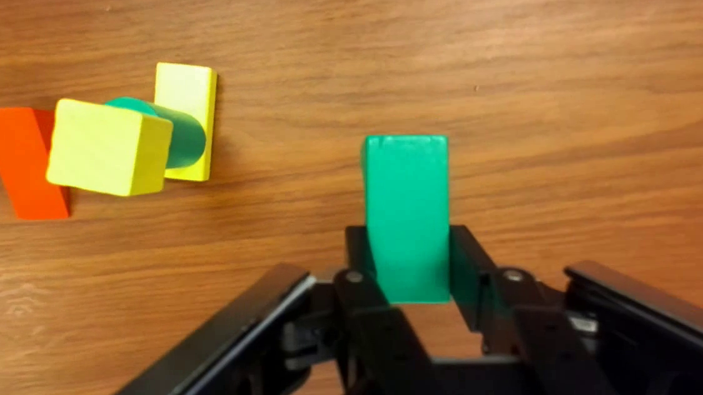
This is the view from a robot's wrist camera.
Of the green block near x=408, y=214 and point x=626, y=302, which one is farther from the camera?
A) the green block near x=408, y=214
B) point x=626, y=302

A

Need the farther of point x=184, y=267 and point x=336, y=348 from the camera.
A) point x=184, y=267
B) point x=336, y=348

A

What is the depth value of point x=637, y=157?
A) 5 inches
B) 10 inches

B

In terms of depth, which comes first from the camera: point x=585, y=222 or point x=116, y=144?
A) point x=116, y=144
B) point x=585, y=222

A

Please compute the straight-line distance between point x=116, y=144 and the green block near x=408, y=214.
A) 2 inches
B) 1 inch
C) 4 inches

C

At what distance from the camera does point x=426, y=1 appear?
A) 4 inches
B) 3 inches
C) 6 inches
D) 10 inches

D

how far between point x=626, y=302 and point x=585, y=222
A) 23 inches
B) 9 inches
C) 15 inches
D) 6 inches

D

